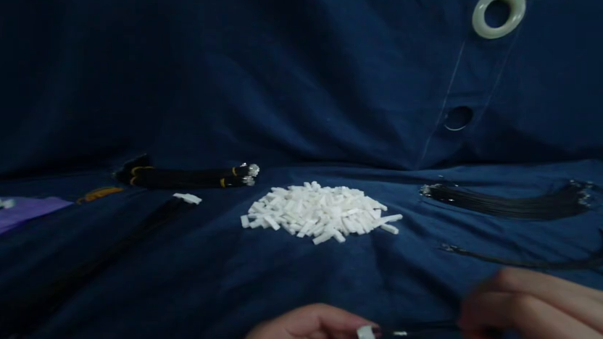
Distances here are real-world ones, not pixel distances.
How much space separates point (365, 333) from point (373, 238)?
180 mm

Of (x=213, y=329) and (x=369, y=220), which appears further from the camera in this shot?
(x=369, y=220)

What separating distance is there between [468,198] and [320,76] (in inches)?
14.14

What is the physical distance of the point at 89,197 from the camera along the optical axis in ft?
1.404

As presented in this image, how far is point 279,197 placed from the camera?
38.4 centimetres

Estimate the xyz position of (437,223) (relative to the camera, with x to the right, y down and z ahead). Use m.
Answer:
(0.197, 0.104, 0.304)

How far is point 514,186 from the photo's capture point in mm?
379

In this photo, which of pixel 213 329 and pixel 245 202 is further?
pixel 245 202

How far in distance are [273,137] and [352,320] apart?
38.2 centimetres

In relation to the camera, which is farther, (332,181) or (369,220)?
(332,181)

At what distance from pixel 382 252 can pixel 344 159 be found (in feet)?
0.796

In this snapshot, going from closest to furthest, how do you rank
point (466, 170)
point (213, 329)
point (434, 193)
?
point (213, 329) < point (434, 193) < point (466, 170)

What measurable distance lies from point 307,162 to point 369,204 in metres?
0.184

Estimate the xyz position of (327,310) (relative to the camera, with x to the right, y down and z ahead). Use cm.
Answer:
(1.7, 12.6, 14.2)

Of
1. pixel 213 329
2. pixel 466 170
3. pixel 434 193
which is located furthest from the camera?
pixel 466 170

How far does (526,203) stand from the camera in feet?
1.092

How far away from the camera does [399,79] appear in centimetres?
35.0

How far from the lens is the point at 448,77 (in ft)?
1.127

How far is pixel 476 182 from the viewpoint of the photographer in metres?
0.399

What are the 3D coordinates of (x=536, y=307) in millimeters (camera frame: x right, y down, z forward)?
(93, 73, 75)

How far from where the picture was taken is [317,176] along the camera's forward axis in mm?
457

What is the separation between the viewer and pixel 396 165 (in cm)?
42.2
